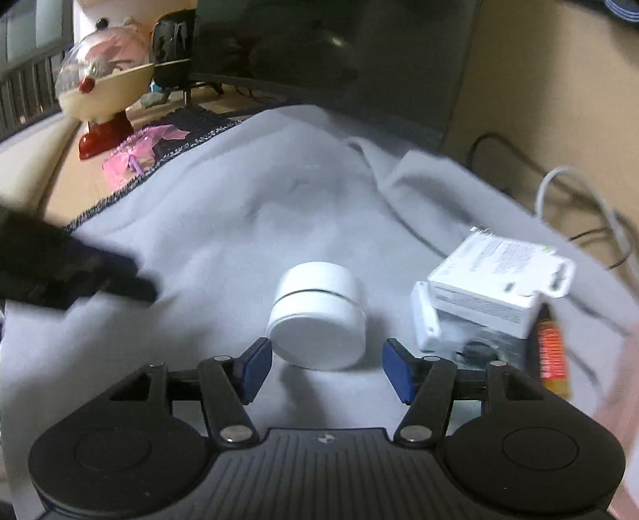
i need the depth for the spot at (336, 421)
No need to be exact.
Looks like 15 centimeters.
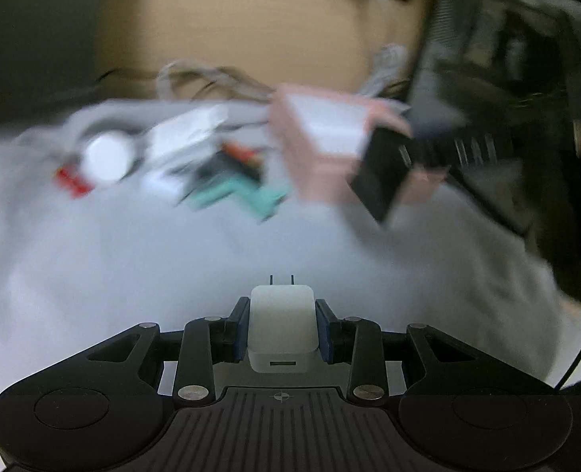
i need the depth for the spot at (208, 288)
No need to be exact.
Looks like 23 centimeters.
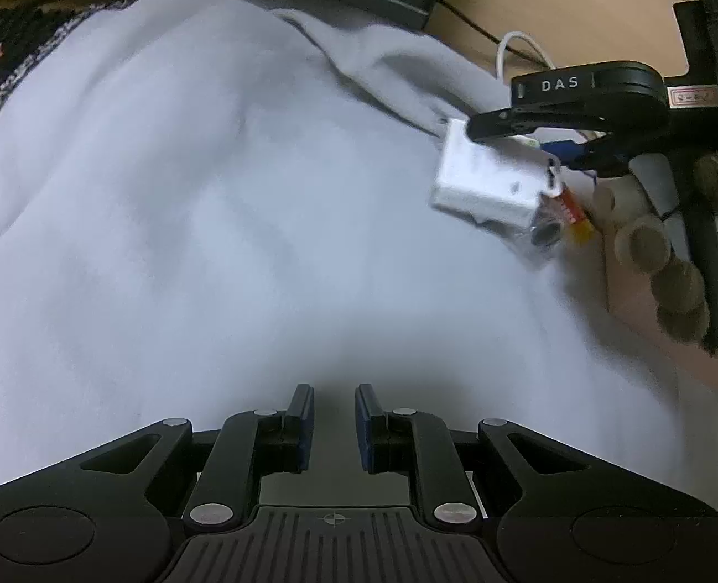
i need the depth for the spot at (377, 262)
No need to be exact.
Looks like 23 centimeters.
